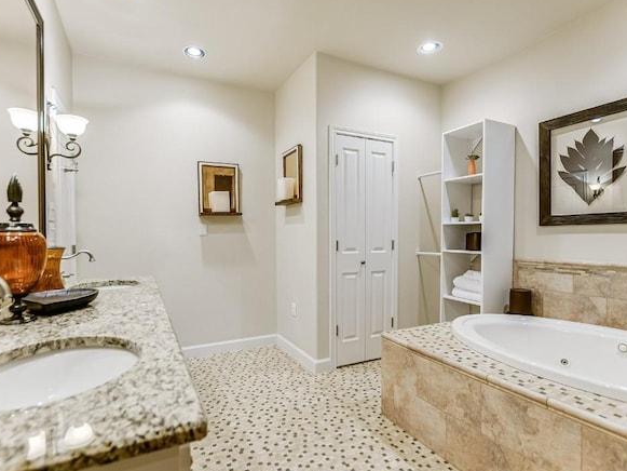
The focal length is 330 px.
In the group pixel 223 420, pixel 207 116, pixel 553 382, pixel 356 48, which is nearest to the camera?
pixel 553 382

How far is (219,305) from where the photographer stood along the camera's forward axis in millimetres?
3297

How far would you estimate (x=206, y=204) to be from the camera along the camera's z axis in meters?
3.18

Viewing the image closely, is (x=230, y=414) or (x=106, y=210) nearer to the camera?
(x=230, y=414)

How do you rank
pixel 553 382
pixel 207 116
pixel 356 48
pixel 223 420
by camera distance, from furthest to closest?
pixel 207 116
pixel 356 48
pixel 223 420
pixel 553 382

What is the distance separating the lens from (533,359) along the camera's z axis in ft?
7.55

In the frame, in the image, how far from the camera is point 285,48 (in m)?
2.69

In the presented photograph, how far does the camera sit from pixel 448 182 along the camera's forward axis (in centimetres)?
295

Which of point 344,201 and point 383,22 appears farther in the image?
point 344,201

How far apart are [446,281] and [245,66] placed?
103 inches

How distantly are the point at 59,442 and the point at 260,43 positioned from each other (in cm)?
280

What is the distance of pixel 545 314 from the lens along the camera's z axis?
2531 mm

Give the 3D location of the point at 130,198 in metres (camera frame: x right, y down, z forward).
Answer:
(-1.60, -0.33, 2.90)

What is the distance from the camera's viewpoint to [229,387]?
8.49 feet

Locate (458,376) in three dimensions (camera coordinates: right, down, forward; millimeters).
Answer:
(723, 704, 1695)

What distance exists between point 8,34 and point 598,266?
134 inches

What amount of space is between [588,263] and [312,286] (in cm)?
199

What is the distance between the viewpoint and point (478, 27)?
2.42 meters

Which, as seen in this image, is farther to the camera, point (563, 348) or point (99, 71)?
point (99, 71)

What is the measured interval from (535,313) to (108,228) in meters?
3.52

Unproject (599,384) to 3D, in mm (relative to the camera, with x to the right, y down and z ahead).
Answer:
(1153, 597, 1370)

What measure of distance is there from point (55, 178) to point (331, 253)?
6.62 ft

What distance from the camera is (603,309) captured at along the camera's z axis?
2.21 meters
